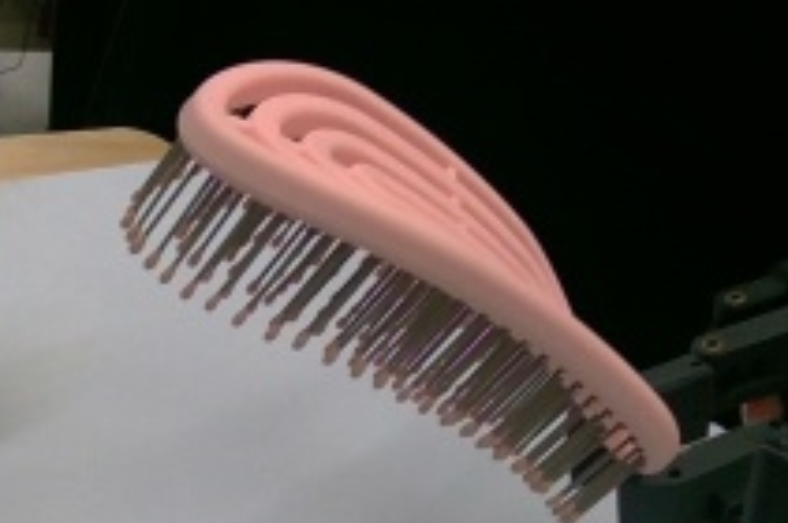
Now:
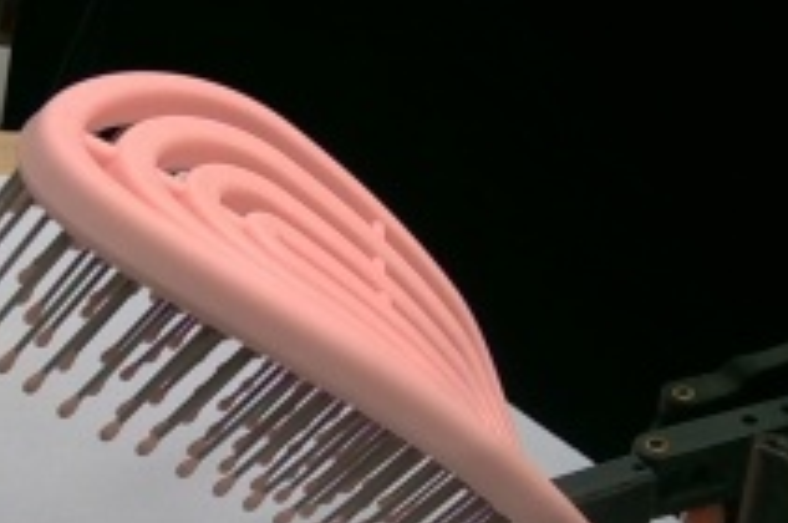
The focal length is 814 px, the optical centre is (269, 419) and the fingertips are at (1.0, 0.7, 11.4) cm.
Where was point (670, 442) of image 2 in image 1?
[725, 341]
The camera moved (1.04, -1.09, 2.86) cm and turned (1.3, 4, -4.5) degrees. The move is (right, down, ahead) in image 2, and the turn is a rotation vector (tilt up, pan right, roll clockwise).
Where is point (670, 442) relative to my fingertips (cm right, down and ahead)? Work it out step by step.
In image 1: (725, 341)
Lens distortion: small
Without the rotation = (725, 341) rotated by (-1.3, -4, 4.5) degrees = (656, 395)
Shift in y = 395 - 442 = -47 px
Pixels from centre = 395 - 419 = -24 px
Depth = (focal length × move down - pixels from centre × move ahead) / shift = (814 × (-1.09) - (-24) × 2.86) / (-47) = (-887.26 - (-68.64)) / (-47) = -818.62 / (-47) = 17.4 cm
Right of the camera = (x - centre x) × depth / focal length = (670 - 269) × 17.4 / 814 = 8.6 cm
Down from the camera = (y - centre y) × depth / focal length = (442 - 419) × 17.4 / 814 = 0.5 cm
From the fingertips = (right, down, depth) - fingertips = (8.6, 0.5, 17.4) - (1.0, 0.7, 11.4) = (7.6, -0.2, 6.0) cm
If I closed now, would that point be between the fingertips? no
